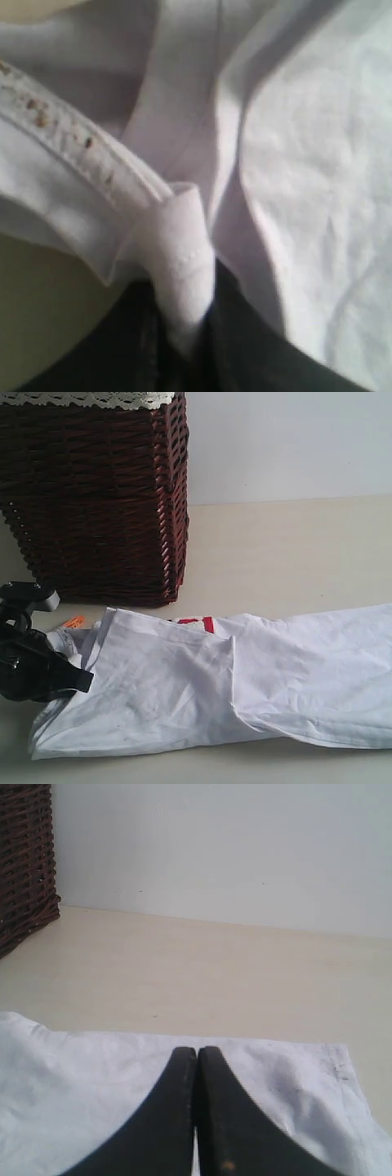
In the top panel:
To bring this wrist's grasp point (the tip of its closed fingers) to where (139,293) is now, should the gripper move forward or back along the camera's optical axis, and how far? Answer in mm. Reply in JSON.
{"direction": "back", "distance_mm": 28}

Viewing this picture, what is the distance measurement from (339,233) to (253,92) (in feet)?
0.205

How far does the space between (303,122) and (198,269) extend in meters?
0.087

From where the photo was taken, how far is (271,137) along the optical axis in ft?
0.482

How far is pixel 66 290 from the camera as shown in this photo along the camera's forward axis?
11.9 centimetres

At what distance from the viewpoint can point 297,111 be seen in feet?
0.504

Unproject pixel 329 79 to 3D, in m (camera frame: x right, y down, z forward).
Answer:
(0.052, -0.046, 0.161)

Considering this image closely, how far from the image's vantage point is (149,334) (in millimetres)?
77

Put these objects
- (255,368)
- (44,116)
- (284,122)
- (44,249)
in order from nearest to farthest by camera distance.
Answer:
(255,368)
(44,116)
(44,249)
(284,122)

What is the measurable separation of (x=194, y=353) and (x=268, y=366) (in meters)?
0.027

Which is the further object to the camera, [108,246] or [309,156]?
[309,156]

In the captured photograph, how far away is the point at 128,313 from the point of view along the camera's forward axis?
8.4 cm

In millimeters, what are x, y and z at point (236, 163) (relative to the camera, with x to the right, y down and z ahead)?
(14, -11, 139)

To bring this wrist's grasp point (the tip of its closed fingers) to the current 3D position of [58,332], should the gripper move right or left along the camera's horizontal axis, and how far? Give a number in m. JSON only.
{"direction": "left", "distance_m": 0.035}

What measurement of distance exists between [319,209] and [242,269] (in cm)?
4.1

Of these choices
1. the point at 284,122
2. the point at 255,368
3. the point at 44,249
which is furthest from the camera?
the point at 284,122

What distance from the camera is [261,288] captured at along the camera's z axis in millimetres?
135

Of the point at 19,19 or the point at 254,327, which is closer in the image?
the point at 254,327

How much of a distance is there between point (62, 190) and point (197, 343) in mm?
47

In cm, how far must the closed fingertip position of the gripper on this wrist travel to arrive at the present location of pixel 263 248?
3.3

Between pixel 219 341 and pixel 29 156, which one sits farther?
pixel 29 156

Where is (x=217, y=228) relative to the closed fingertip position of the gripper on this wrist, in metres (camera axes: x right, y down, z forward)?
(0.012, -0.016, 0.013)

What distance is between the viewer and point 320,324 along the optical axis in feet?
0.480

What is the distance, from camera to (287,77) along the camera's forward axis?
0.151 m

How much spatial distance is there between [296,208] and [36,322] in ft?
0.308

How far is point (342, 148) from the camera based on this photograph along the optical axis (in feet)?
0.530

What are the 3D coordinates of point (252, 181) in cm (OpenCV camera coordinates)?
(2.0, -0.5, 14.0)
